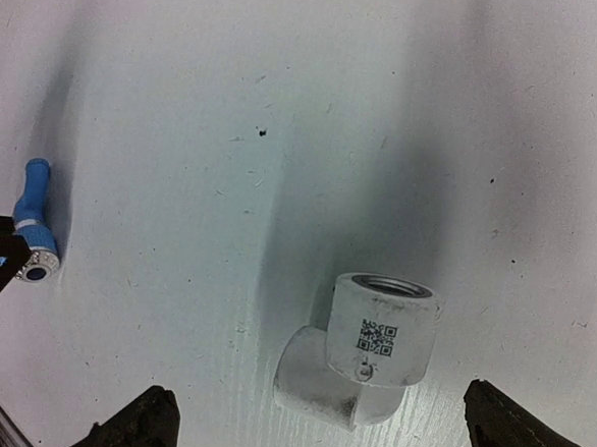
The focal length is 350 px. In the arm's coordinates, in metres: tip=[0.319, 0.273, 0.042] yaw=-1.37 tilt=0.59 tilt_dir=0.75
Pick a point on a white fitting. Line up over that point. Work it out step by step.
White fitting: pixel (366, 359)
Spot straight below the gripper: (339, 391)
Offset right in the image ~ 0.010 m
Offset up in the image ~ 0.013 m
Image right, in the arm's axes = (cos(yaw), sin(yaw)) = (cos(-1.37), sin(-1.37)) = (0.199, -0.980)
Image up, in the arm's axes = (-sin(yaw), cos(yaw)) = (0.980, 0.199)
Move = offset right * image right + offset up * image up = 0.010 * (0.199, -0.980) + 0.013 * (0.980, 0.199) = (0.015, -0.007) m
New position = tip + move = (0.319, 0.273) + (0.015, -0.007) = (0.334, 0.266) m
Distance to move = sqrt(0.015**2 + (-0.007)**2) = 0.017 m
Lined up already (within 0.02 m)? 0.017 < 0.02, so yes
